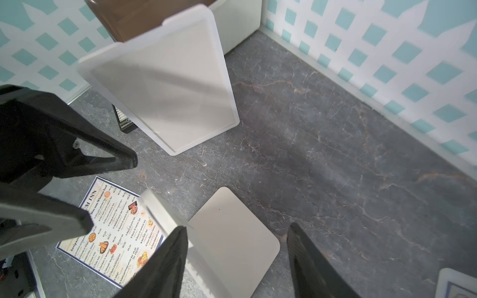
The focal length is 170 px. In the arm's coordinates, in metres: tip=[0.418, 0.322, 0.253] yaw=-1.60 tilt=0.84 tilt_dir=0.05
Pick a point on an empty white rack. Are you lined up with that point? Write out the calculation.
Empty white rack: at (168, 85)
Going straight down, the gripper lands at: (245, 222)
Offset right in the image ~ -0.104 m
Offset up in the image ~ 0.172 m
Image right, in the arm's axes = (cos(yaw), sin(yaw)) = (cos(-1.60), sin(-1.60)) = (-0.029, -1.000)
Image up, in the arm's axes = (-sin(yaw), cos(yaw)) = (1.000, -0.029)
Move = offset right * image right + offset up * image up = -0.104 * (-0.029, -1.000) + 0.172 * (1.000, -0.029) = (0.175, 0.099) m
Target = tip + move = (0.418, 0.322) + (0.175, 0.099) = (0.593, 0.421) m
Distance to move = sqrt(0.175**2 + 0.099**2) = 0.201 m
Lined up (within 0.02 m)? 0.201 >= 0.02, so no
